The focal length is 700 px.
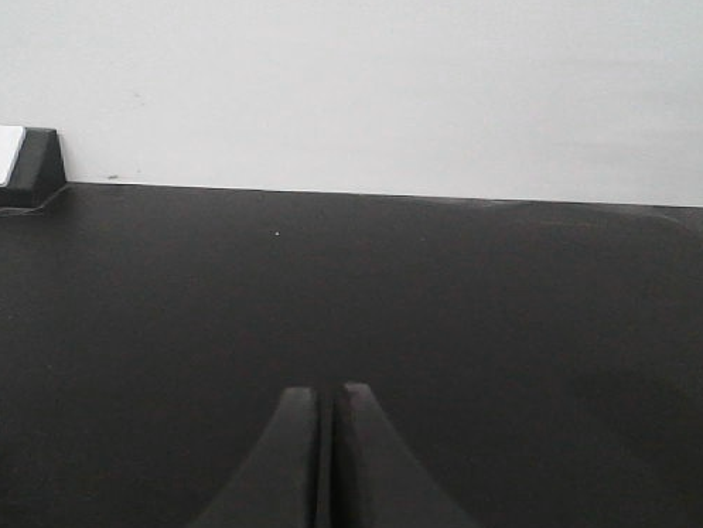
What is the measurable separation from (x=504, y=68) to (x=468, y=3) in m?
0.085

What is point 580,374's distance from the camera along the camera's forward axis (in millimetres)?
562

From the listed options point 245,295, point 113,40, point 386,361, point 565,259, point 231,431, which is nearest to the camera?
point 231,431

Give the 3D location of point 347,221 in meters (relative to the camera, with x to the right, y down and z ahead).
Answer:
(-0.005, -0.049, 0.799)

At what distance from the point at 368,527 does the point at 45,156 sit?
0.843m

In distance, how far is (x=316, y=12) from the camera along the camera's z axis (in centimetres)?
78.0

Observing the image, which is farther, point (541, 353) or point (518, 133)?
point (518, 133)

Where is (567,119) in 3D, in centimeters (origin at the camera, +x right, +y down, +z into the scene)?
(25.5, -17.1, 84.3)

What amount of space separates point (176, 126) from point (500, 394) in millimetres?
525

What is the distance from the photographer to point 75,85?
0.824 m

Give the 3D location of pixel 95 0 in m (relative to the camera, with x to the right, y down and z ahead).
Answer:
(-0.285, -0.293, 0.775)

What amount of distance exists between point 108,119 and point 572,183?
0.574 metres

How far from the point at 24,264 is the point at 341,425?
656mm

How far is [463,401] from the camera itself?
1.713 feet

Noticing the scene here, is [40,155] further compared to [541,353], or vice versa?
[40,155]

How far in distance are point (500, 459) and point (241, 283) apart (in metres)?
0.299

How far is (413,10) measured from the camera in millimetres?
780

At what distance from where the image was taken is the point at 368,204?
845mm

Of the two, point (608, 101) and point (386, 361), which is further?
point (608, 101)

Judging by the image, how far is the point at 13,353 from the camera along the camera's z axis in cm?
54.9

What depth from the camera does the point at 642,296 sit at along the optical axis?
0.681 m

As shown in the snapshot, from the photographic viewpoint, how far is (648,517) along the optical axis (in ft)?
1.422

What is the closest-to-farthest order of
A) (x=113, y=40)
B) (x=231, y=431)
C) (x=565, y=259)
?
(x=231, y=431) < (x=565, y=259) < (x=113, y=40)
